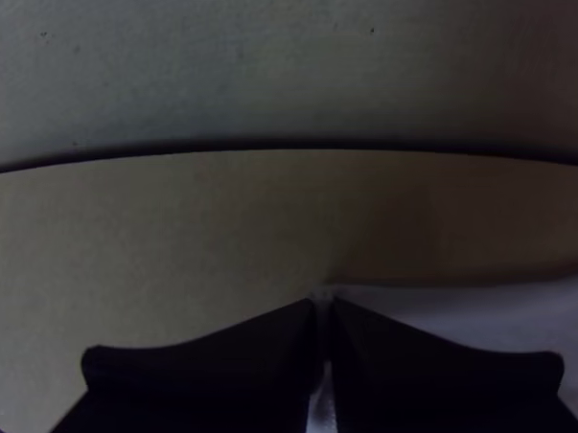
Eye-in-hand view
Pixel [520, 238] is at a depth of 12.5 centimetres.
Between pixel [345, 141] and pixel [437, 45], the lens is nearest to pixel [437, 45].
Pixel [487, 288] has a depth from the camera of 11.6 centimetres.
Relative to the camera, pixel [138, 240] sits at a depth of 14.3 centimetres.
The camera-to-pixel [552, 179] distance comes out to 13.3 centimetres.
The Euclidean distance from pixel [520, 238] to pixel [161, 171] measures 17.4 centimetres.
